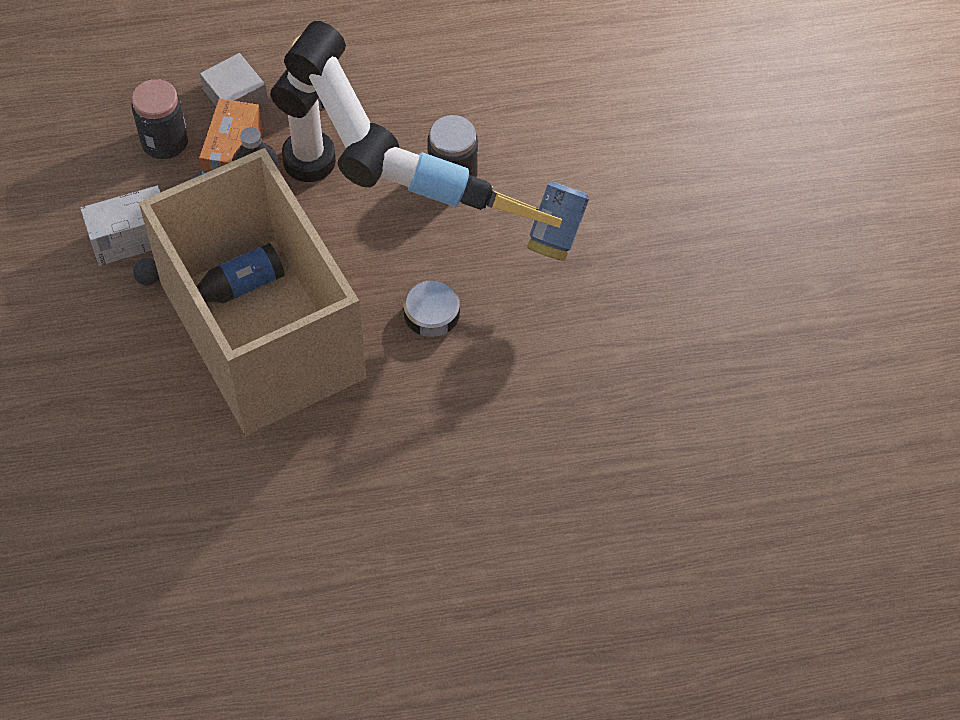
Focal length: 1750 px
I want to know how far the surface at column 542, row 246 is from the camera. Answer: roughly 2.58 meters
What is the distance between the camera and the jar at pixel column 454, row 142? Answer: roughly 2.71 meters
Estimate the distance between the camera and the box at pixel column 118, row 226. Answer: roughly 2.66 meters
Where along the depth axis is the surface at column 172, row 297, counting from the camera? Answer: roughly 2.64 meters
